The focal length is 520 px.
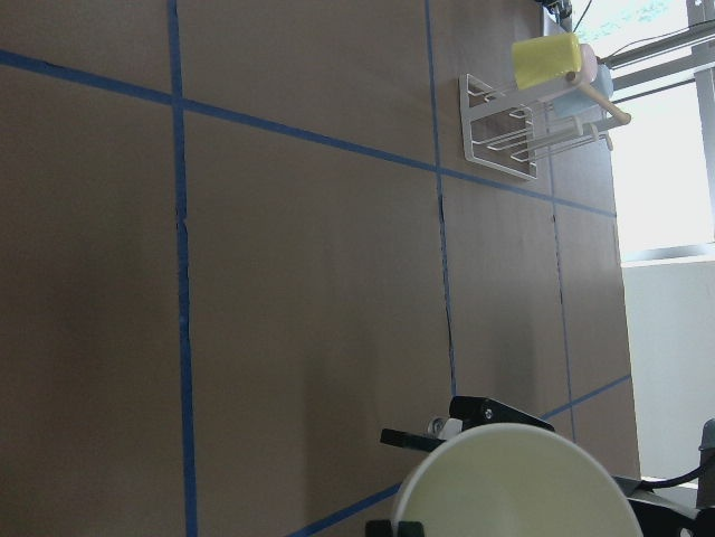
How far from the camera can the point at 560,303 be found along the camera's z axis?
3.296ft

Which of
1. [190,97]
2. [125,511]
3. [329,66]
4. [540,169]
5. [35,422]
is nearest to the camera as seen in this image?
[35,422]

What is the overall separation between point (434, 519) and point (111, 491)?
0.822 ft

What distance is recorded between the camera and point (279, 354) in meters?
0.497

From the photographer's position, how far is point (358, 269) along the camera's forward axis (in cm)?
58.9

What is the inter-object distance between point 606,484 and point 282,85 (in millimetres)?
450

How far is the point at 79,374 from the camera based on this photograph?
0.366m

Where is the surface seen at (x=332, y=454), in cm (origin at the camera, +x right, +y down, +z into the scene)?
(-2.7, 18.8, 53.4)

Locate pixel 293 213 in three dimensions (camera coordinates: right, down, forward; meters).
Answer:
(-0.066, -0.059, 0.525)

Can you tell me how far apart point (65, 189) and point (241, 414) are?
0.231 meters

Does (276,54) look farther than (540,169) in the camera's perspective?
No

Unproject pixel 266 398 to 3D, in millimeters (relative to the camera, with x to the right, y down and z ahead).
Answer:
(-85, 118, 481)

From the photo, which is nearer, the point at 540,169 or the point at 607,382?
the point at 540,169

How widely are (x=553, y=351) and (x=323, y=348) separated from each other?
585mm

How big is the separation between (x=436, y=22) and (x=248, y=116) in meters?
0.406

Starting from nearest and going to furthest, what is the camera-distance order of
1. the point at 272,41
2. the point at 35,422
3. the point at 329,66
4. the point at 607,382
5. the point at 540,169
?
the point at 35,422 → the point at 272,41 → the point at 329,66 → the point at 540,169 → the point at 607,382

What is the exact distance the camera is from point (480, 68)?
2.789 feet

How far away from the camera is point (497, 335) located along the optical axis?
812 millimetres

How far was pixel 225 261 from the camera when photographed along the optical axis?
462 mm

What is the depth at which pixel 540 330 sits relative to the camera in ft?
3.040

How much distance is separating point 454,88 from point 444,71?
0.102ft

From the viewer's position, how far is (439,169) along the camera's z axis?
2.403ft
